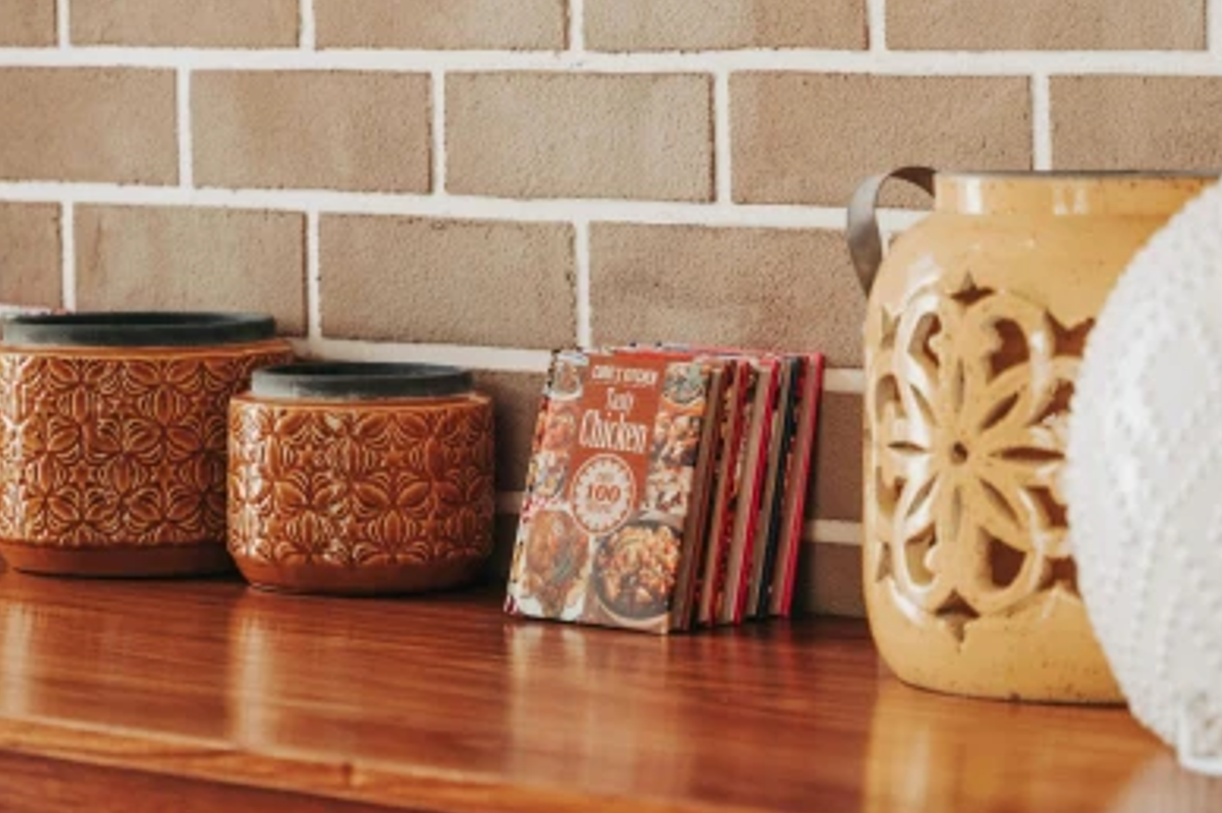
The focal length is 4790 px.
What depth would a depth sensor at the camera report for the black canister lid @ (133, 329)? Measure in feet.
8.9 ft
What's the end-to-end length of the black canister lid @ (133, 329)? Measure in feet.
0.5 ft
